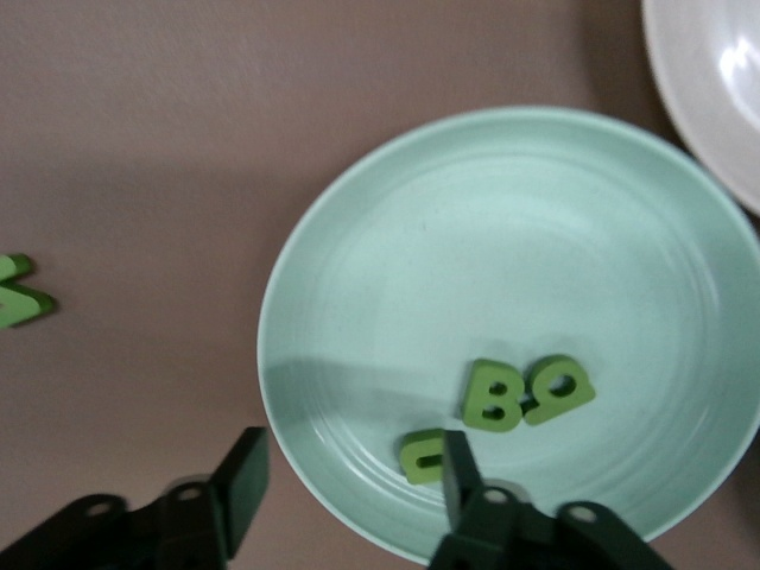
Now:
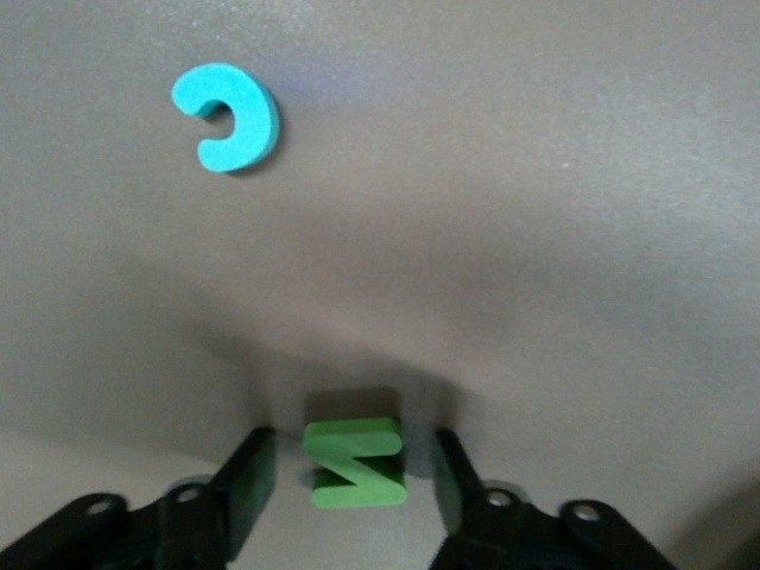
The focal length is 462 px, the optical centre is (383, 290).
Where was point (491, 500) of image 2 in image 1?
on the gripper
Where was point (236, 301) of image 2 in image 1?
out of view
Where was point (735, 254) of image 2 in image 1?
[151, 55]
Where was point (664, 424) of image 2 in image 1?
[187, 199]
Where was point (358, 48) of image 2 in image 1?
out of view
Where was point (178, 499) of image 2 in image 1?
on the gripper
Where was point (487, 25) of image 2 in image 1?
out of view
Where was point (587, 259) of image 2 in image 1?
[65, 92]
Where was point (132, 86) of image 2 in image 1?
out of view
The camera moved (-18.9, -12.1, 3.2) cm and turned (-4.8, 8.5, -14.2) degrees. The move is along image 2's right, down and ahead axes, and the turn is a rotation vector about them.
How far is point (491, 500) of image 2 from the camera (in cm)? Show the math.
Same point in image 1: it moves with the camera, so can't triangulate
Depth by eye ≈ 11.3 cm
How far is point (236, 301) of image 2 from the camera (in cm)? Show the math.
Same point in image 1: out of view, so can't triangulate
Depth by eye ≈ 13.5 cm
